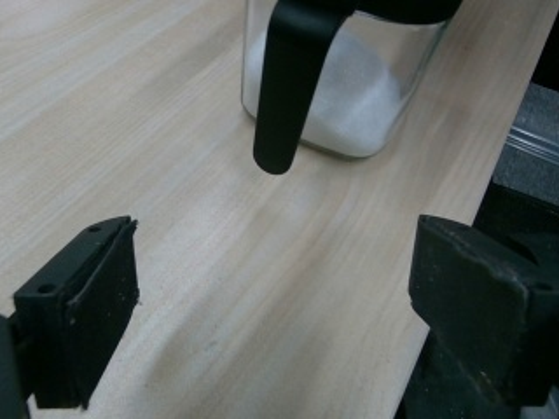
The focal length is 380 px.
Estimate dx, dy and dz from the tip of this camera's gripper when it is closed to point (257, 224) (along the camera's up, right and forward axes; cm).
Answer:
(0.2, -0.8, 4.0)

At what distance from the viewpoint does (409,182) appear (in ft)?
0.578

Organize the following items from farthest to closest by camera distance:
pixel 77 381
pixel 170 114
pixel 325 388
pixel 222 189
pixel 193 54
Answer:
pixel 193 54 → pixel 170 114 → pixel 222 189 → pixel 325 388 → pixel 77 381

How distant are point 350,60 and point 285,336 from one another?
0.098 meters

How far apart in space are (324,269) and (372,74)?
2.89 inches

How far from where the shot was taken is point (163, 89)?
0.191 metres

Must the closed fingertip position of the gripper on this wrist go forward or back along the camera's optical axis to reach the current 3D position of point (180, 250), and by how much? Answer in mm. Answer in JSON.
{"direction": "forward", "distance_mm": 29}

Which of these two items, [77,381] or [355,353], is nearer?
[77,381]

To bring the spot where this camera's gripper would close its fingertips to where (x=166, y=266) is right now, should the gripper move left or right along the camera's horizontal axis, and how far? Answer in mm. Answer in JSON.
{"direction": "left", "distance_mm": 41}

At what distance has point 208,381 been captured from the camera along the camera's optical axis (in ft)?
0.391

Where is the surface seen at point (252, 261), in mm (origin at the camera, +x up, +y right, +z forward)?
(-20, -11, 145)

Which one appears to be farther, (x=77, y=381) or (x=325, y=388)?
(x=325, y=388)

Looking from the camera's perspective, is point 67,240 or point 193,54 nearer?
point 67,240

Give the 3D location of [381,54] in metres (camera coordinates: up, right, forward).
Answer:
(0.052, 0.034, 0.131)

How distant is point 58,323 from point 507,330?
7.7 cm

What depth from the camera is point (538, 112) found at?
3.617ft

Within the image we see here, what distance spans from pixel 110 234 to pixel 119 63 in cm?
15.3

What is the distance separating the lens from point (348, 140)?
16.6cm

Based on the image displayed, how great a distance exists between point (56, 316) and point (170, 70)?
171 mm

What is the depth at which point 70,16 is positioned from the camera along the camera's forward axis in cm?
21.7

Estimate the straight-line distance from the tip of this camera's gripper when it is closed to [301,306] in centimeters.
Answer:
3.7

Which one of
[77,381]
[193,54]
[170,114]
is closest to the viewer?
[77,381]

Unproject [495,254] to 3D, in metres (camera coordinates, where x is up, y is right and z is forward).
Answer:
(-0.009, 0.043, 0.080)

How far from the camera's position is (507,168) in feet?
3.269

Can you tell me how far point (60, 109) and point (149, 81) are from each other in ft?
0.152

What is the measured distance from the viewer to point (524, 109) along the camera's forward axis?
43.54 inches

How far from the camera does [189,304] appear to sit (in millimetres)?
132
